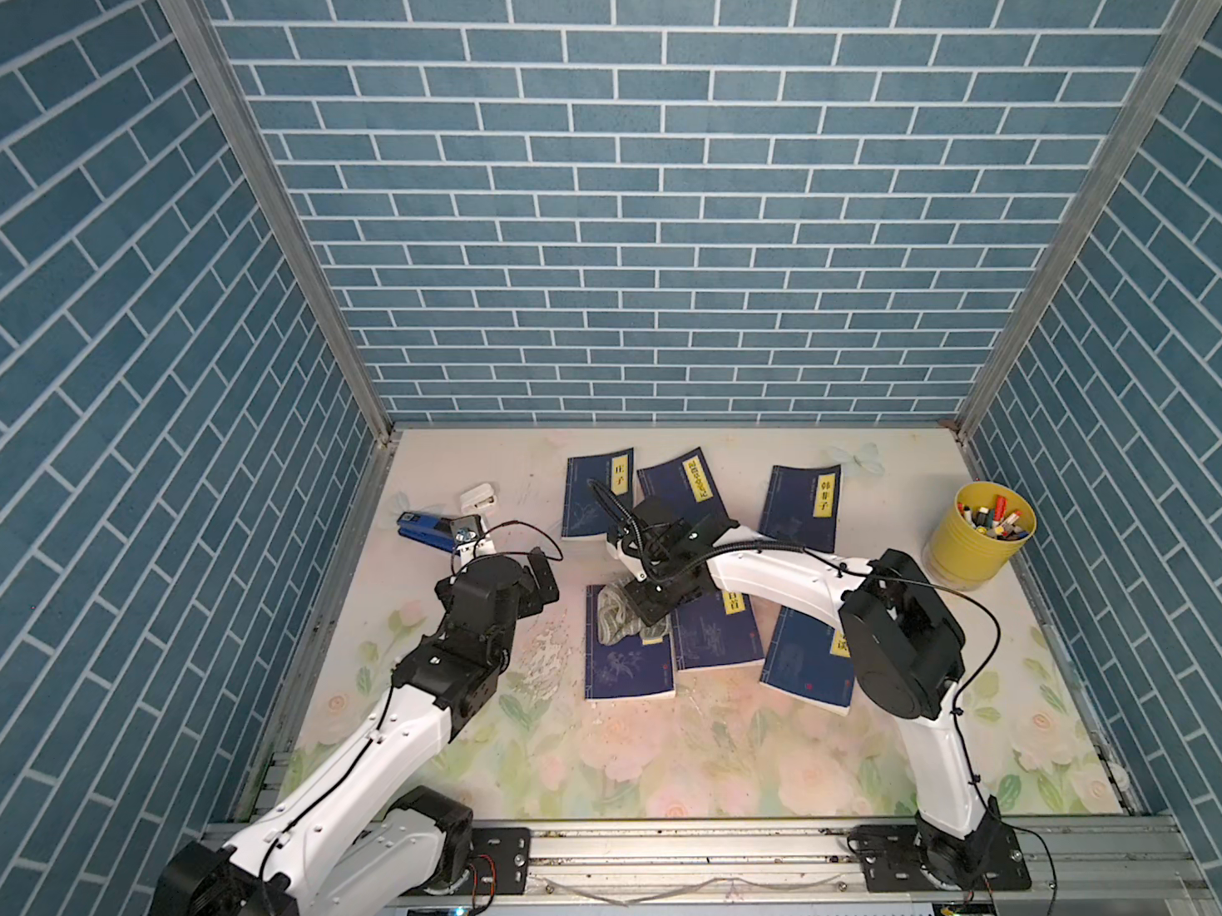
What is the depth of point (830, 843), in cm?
78.6
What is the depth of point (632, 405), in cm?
123.6
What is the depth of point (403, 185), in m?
0.899
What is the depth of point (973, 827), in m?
0.641
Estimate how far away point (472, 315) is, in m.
1.069
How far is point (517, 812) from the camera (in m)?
0.791
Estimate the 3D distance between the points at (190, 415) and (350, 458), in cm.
42.5
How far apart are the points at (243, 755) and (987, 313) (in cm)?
135.5
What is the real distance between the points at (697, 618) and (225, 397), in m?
0.729
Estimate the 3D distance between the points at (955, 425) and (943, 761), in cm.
84.9
